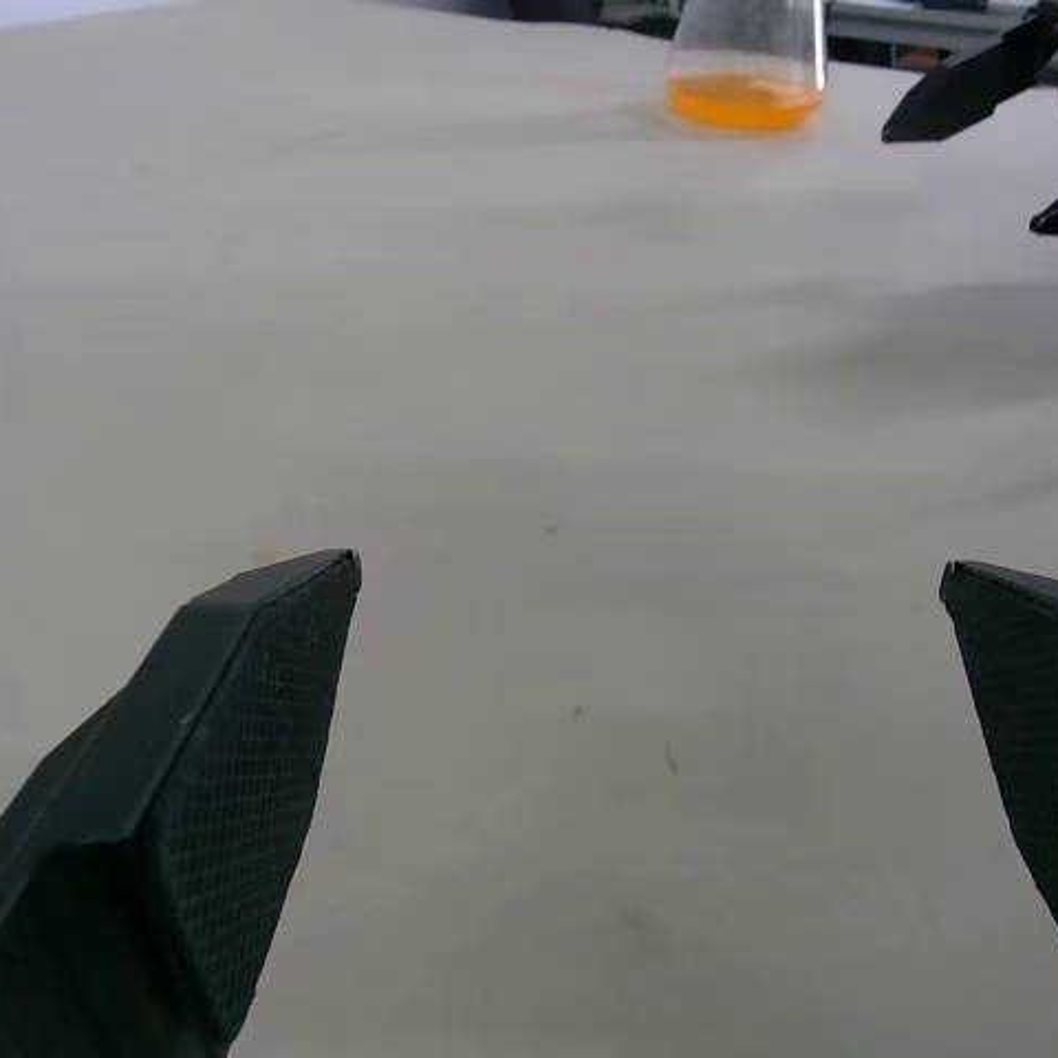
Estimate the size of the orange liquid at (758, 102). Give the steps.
Real size ≈ 8.8 cm
Edges: (668, 102), (821, 102)
Size in the image = 821 - 668 = 153 px
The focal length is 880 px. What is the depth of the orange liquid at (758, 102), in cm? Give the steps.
Distance from the camera = focal length * real size / size in the image = 880 * 8.8 / 153 = 50.6 cm
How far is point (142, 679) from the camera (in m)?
0.07
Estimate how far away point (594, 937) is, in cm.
12.1
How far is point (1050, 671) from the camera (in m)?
0.08
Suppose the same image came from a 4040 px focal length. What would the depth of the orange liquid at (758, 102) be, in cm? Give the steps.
Distance from the camera = focal length * real size / size in the image = 4040 * 8.8 / 153 = 232.4 cm
